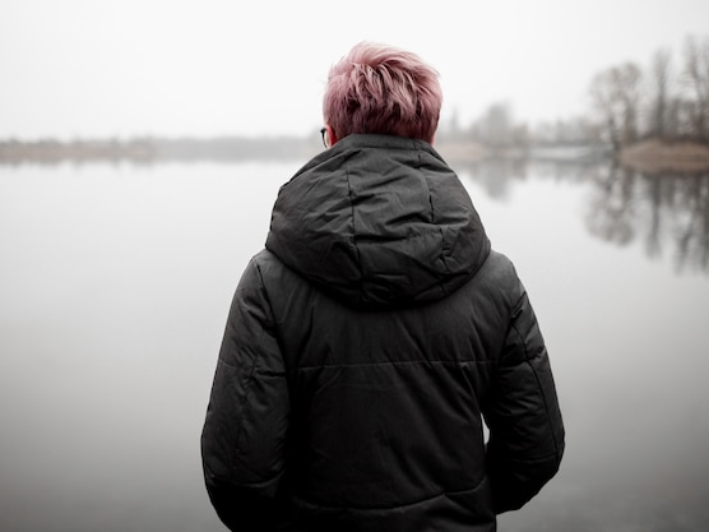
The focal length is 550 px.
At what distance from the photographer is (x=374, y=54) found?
1089 millimetres

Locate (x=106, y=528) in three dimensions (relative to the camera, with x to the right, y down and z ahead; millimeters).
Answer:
(-1602, 1697, 3539)

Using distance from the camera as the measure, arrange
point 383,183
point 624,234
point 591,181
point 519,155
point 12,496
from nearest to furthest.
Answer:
1. point 383,183
2. point 12,496
3. point 624,234
4. point 591,181
5. point 519,155

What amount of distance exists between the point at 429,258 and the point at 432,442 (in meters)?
0.42

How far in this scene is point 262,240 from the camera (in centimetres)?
1685

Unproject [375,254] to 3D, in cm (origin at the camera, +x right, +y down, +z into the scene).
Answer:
(4, -2, 102)

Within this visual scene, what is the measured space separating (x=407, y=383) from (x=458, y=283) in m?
0.23

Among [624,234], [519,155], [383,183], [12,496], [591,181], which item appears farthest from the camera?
[519,155]

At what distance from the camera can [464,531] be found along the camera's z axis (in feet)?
4.05

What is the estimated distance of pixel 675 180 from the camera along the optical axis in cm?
4066

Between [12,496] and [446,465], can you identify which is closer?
[446,465]

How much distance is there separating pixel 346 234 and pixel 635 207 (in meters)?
30.4

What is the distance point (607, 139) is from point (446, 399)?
55.9 metres

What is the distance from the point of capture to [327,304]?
3.60 ft

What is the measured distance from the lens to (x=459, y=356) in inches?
45.8

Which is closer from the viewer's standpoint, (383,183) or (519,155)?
(383,183)

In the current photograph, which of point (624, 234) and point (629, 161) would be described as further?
point (629, 161)

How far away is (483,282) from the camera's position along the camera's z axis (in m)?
1.17

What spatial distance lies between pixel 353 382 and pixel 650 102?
4909 centimetres

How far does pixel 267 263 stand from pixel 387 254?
0.25 meters

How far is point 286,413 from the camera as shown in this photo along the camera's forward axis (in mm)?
1153

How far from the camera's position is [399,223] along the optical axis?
1.03 meters

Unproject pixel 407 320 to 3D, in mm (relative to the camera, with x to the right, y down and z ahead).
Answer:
(106, 110, 1115)
